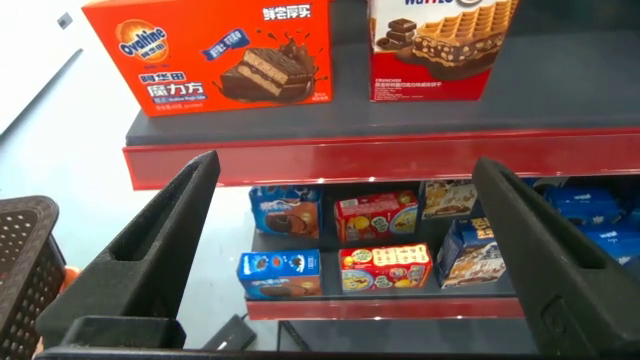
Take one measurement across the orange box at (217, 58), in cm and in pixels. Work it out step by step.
Actual size ≈ 16.4 cm
Edges: (112, 58), (329, 58)
Apparent size = 329 − 112 = 217 px
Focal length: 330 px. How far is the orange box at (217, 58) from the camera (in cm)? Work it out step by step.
Distance = focal length × actual size ÷ apparent size = 330 × 16.4 ÷ 217 = 24.9 cm
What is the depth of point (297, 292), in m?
0.53
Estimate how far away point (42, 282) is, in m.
0.29
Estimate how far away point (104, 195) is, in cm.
142.1
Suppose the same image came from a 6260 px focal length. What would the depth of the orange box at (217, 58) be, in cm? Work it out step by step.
Distance = focal length × actual size ÷ apparent size = 6260 × 16.4 ÷ 217 = 473.1 cm
